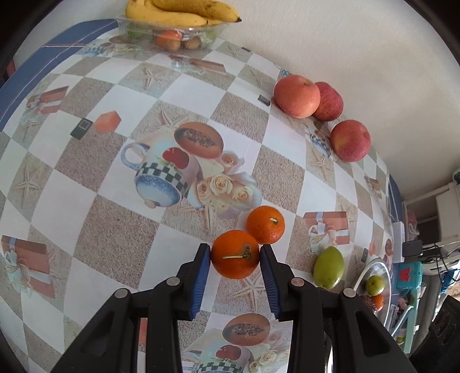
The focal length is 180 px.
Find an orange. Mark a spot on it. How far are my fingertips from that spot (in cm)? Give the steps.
Where the fingertips would meet: pixel (232, 247), depth ≈ 13.1 cm
Orange: pixel (235, 253), depth ≈ 10.9 cm
Ahead = object depth - fingertip depth = 10.9 - 13.1 = -2.2 cm
Right of the fingertips ≈ 0.2 cm
Down from the fingertips ≈ -0.2 cm
Distance = √(ahead² + right² + down²) = √((-2.2)² + 0.2² + (-0.2)²) = 2.2 cm
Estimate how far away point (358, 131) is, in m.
0.218
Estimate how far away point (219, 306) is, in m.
0.135
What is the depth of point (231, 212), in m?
0.163
